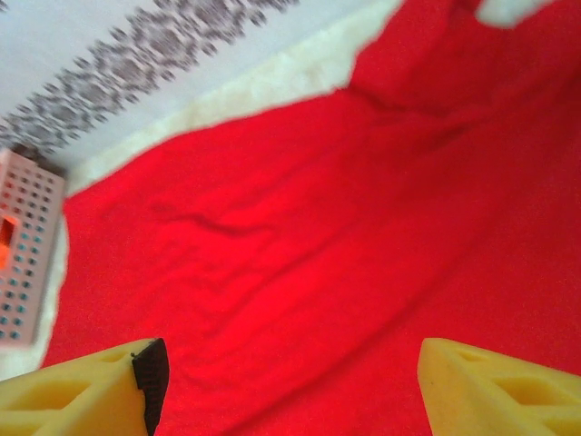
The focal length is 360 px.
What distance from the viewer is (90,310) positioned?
0.380 metres

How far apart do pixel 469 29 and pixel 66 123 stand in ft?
1.467

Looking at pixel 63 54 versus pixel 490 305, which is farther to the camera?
pixel 63 54

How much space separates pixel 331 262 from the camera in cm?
23.9

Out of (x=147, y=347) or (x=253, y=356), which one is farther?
(x=253, y=356)

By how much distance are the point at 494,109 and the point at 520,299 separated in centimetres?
10.7

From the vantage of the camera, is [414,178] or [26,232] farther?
[26,232]

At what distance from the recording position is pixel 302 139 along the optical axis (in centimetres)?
28.7

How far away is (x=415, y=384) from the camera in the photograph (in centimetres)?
19.0

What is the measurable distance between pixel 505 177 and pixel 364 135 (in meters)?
0.092

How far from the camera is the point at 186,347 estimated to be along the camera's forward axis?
28.6 centimetres

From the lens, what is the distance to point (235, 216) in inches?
11.93

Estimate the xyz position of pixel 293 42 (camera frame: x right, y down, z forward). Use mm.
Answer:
(3, -172, 341)

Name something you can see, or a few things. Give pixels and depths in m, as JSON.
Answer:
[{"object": "pink basket wall", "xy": [23, 245], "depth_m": 0.438}]

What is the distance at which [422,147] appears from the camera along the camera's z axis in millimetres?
225

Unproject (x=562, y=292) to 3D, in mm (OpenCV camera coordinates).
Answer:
(130, 34, 169)

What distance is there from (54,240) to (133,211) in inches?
6.82

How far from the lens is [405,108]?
24.0 cm
